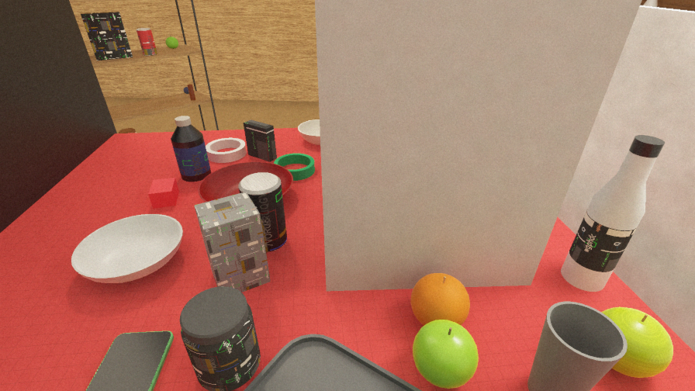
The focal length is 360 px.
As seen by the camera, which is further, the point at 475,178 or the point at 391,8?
the point at 475,178

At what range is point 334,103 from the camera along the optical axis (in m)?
0.382

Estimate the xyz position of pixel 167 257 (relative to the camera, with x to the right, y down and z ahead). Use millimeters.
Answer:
(-273, 95, 544)

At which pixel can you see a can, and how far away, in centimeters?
[267,206], 55.5 centimeters

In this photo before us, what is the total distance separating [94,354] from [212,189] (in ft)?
1.195

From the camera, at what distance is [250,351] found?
0.397 m

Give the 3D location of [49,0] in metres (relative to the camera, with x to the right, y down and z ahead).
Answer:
(-0.663, -0.434, 0.798)

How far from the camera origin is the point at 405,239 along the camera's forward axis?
0.486 meters

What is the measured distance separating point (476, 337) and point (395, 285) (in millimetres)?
128

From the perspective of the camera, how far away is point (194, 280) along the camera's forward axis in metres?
0.550

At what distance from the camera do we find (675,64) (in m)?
0.575

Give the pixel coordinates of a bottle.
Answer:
(611, 219)

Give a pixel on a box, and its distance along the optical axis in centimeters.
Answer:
(260,140), 87.0 centimeters

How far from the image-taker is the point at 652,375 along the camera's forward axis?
1.297 ft

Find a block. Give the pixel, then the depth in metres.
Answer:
[164,192], 0.703 metres

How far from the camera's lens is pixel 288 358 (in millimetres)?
437

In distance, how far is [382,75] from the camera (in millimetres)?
368

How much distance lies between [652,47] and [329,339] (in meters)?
0.715

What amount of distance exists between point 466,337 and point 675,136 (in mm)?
509

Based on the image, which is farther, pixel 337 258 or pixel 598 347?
pixel 337 258

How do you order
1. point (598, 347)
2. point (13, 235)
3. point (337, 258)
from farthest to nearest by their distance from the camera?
point (13, 235) > point (337, 258) > point (598, 347)
